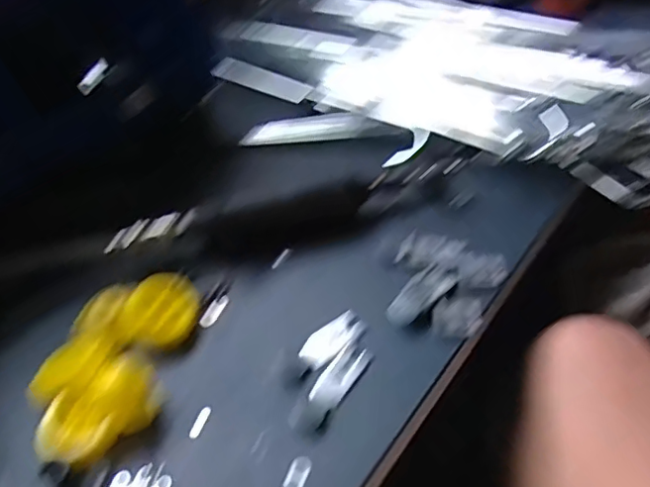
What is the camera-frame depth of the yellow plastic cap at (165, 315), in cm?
41.1
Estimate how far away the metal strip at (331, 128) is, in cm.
58.1
